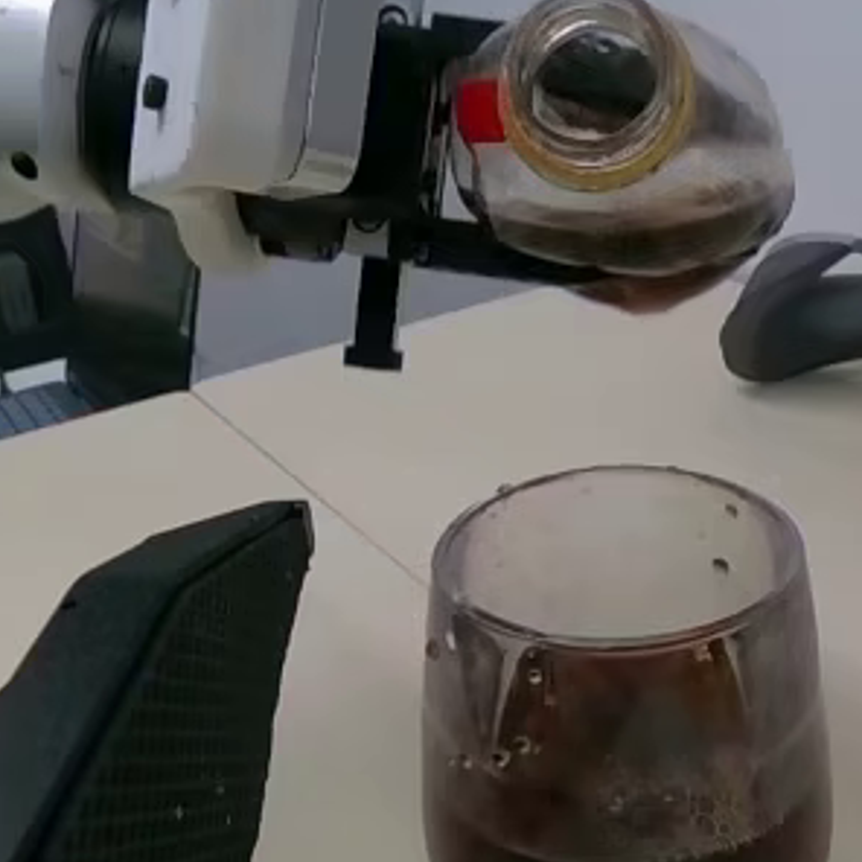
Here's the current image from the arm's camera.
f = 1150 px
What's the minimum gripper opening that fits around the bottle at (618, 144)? 6.0 centimeters
